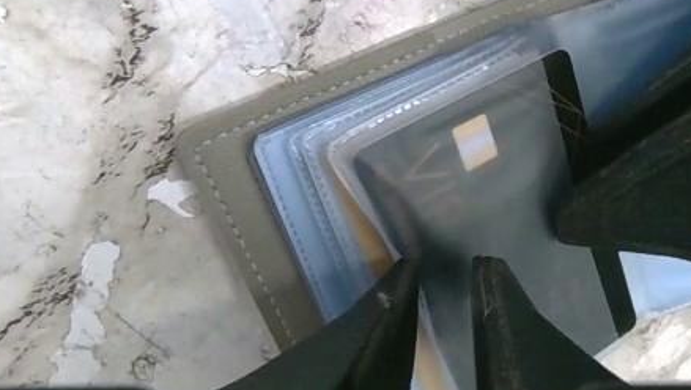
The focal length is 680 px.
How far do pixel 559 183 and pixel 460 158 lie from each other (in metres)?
0.028

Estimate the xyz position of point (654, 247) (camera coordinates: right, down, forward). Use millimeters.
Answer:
(71, 12, 147)

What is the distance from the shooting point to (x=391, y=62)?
15.1 cm

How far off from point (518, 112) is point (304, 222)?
0.171ft

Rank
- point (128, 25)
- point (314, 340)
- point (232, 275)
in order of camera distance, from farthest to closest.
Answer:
point (232, 275) → point (128, 25) → point (314, 340)

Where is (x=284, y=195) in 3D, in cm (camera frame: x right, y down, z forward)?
(-1.2, 0.0, 14.5)

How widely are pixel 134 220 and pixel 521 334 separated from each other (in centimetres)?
8.4

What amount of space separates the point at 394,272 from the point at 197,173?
45 mm

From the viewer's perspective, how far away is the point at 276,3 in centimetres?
14.1

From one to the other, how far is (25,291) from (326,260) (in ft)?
0.185

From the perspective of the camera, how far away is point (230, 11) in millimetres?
138

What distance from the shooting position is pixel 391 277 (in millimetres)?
128

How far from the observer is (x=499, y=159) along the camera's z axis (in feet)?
0.490

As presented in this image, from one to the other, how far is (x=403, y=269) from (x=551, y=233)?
0.155 feet

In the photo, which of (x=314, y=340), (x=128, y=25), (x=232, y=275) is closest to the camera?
(x=314, y=340)

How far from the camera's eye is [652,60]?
6.09 inches

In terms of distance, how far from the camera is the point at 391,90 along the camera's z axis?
0.146 meters

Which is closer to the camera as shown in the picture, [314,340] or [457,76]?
[314,340]

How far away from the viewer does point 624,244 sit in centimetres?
15.0

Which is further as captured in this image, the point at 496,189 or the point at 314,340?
the point at 496,189

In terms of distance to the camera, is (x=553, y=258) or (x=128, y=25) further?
(x=553, y=258)

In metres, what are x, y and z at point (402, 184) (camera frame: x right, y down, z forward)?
(0.012, -0.002, 0.144)

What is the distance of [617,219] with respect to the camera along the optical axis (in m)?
0.146
